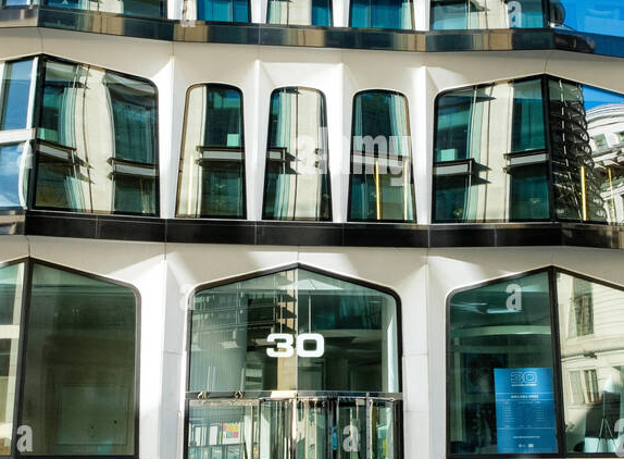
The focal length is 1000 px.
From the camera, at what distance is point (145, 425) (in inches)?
669

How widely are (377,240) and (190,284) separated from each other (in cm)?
337

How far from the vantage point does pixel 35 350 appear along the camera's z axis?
16982 millimetres

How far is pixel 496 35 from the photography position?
1832 cm

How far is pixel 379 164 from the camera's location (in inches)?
725

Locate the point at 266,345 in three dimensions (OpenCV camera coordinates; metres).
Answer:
(-0.78, 2.01, 17.53)

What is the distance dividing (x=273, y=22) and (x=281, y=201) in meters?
3.41

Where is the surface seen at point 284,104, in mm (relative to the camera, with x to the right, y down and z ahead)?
(-506, -2304, 18552)

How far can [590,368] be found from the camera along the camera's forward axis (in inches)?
702

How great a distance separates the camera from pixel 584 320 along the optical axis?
1809cm

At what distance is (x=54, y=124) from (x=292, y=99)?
4268 mm

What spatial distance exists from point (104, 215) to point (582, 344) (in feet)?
28.7

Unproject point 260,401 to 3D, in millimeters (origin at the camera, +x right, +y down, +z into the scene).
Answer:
(-860, 2895, 16991)

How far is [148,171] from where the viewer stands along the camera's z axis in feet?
59.2

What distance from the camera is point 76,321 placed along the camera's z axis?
17.3m

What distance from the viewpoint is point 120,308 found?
17.6 m

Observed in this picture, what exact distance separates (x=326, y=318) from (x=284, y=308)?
767 millimetres

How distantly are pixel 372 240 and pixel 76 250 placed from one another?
513 centimetres
